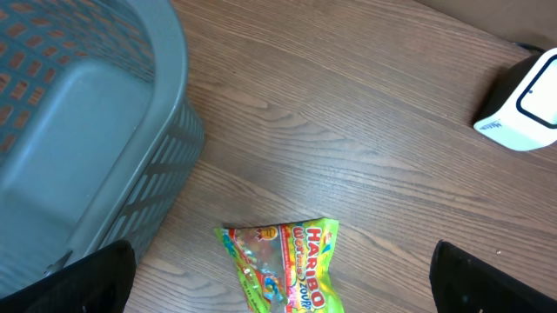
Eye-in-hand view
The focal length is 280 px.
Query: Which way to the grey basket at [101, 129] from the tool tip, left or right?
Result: left
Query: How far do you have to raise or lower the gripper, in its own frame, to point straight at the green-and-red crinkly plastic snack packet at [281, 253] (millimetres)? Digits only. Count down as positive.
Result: 216
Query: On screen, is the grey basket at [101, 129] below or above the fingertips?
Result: above
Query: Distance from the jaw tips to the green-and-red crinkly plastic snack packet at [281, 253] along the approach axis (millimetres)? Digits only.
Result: 220
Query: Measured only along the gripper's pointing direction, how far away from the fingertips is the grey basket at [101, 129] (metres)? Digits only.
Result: 0.335
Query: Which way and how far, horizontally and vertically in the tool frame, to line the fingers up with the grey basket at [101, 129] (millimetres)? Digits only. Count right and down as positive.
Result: (-277, 79)
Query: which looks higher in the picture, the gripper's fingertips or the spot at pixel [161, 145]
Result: the spot at pixel [161, 145]
